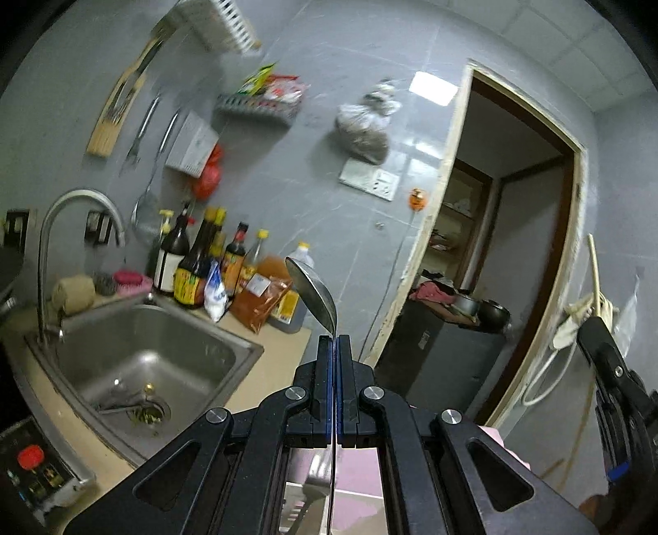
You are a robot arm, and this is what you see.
<question>In terms of distance from the camera, by what margin does the spot at pixel x=409, y=352 exceed the spot at pixel x=155, y=110?</question>
<answer>approximately 96.2cm</answer>
<question>In terms of distance from the camera, by what margin does the spot at pixel x=543, y=268 exceed the spot at pixel x=152, y=340?</question>
<answer>approximately 51.7cm</answer>
<question>In terms of distance from the camera, by what margin does the spot at pixel x=473, y=295 exceed the spot at pixel x=352, y=250?</question>
<answer>approximately 100.6cm</answer>
<question>Can you tell if the spot at pixel x=336, y=184 is more than 50cm away from the camera? Yes or no?</question>
<answer>yes</answer>
<question>Taking depth into account, what's the distance between the spot at pixel x=409, y=352 and the spot at pixel x=155, y=110?</question>
<answer>approximately 154.6cm</answer>
<question>Distance, the spot at pixel x=152, y=340 to the spot at pixel x=543, y=268?</question>
<answer>approximately 172.4cm</answer>
<question>What's the straight distance from the spot at pixel x=336, y=184 over to the spot at pixel x=473, y=295?</question>
<answer>approximately 157.2cm</answer>
